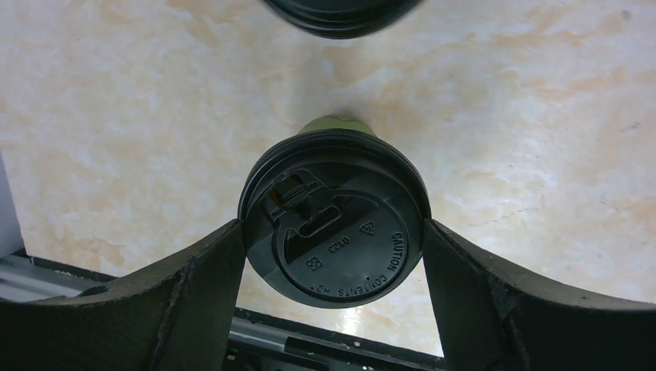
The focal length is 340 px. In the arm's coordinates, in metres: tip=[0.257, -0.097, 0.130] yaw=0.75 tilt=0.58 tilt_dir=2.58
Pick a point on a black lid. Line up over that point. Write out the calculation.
Black lid: at (333, 202)
Where the gripper would land: (333, 228)
Offset right in the image: about 0.002 m
Offset up in the image: about 0.016 m
Image right, in the arm's axes = (cos(yaw), sin(yaw)) = (cos(0.75), sin(0.75)) = (0.732, 0.682)
Image up, in the arm's axes = (-sin(yaw), cos(yaw)) = (-0.682, 0.732)
Move = offset right * image right + offset up * image up = 0.002 * (0.732, 0.682) + 0.016 * (-0.682, 0.732) = (-0.009, 0.013) m
Goal = tip + move = (0.257, -0.097) + (-0.009, 0.013) = (0.248, -0.084) m
Distance to move = sqrt((-0.009)^2 + 0.013^2) = 0.016 m
Lined up to begin with (within 0.02 m)? 0.016 < 0.02, so yes
